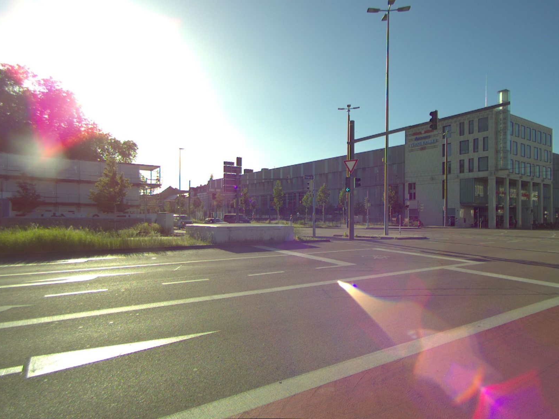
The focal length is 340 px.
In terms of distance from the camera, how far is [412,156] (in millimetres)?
76075

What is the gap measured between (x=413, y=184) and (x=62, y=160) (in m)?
65.4

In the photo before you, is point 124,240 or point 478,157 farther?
point 478,157

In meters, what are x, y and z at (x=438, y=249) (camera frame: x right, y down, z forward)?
(6.04, 1.46, 13.28)

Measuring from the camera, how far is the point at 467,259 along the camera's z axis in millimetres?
10605

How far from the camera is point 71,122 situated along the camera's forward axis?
1906 inches

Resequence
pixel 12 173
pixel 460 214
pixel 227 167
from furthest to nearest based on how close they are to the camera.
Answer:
pixel 460 214
pixel 12 173
pixel 227 167

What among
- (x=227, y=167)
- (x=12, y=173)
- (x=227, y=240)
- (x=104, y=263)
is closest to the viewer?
(x=104, y=263)

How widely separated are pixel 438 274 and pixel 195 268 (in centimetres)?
564

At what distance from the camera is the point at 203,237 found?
14316 millimetres

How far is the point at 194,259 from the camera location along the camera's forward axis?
9586mm

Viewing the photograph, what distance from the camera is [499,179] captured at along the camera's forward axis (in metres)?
72.8

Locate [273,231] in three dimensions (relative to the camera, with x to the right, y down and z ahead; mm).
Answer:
(-300, 960, 15467)

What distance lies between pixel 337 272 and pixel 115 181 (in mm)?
24093

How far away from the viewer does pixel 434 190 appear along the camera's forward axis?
72.1 m

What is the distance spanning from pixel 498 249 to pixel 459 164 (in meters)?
61.4

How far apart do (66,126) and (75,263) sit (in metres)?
48.6

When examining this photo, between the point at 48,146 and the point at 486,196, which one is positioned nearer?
the point at 48,146

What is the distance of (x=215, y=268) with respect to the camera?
8.12 metres

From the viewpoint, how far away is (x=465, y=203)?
70.8 meters

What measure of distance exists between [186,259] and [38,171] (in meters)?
41.6

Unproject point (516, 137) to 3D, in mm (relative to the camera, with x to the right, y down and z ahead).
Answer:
(46916, -13669, 70218)
